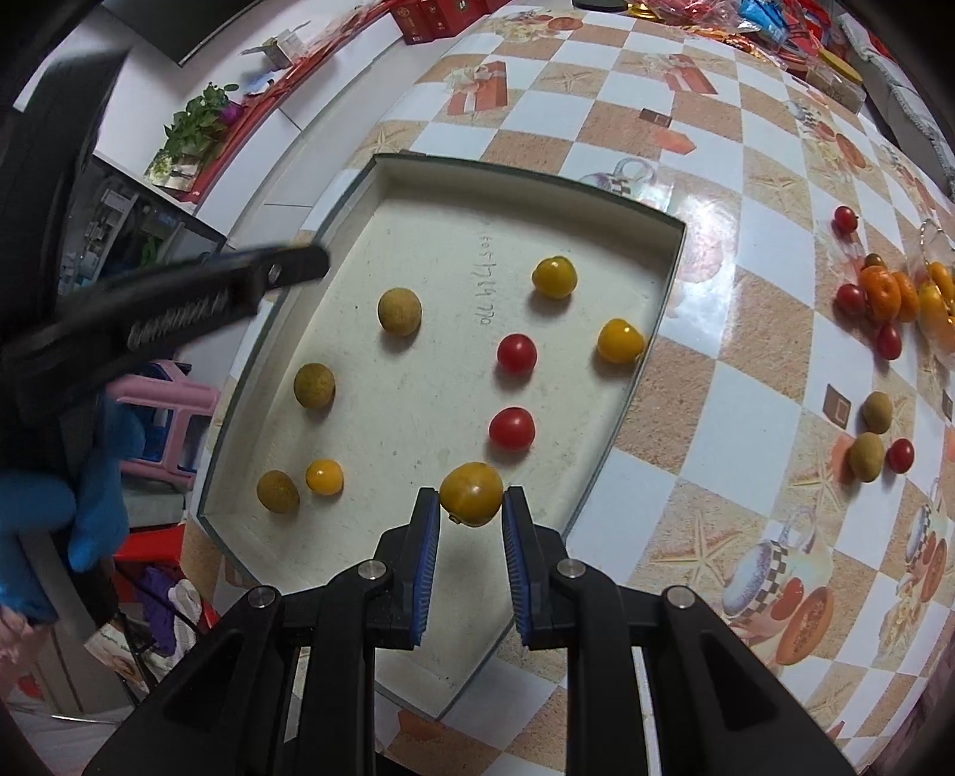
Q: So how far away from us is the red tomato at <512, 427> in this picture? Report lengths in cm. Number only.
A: 16.6
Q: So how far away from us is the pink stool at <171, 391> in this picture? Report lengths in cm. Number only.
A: 85.6
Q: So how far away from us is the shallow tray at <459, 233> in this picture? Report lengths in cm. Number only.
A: 21.1
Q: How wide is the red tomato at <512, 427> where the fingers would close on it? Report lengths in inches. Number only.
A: 0.8
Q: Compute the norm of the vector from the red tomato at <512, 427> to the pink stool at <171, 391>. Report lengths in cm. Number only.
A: 116.3
